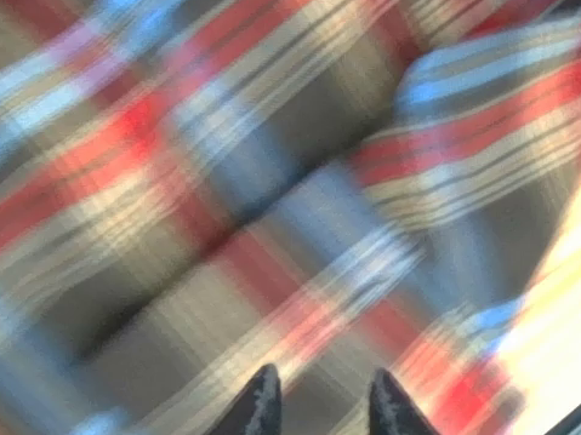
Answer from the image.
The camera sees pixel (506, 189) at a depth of 35.0 cm.
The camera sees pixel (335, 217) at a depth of 31.8 cm.
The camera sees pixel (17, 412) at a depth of 27.9 cm.
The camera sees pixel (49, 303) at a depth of 28.2 cm.
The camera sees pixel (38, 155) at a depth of 27.9 cm.
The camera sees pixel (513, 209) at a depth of 35.2 cm.
